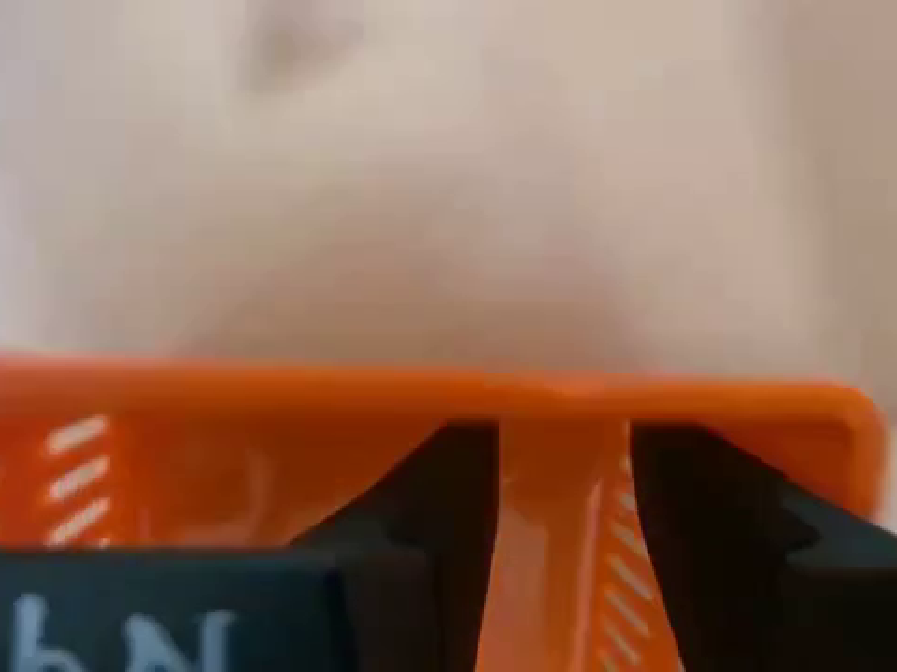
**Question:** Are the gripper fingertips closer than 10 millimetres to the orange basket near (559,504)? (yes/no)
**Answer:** No

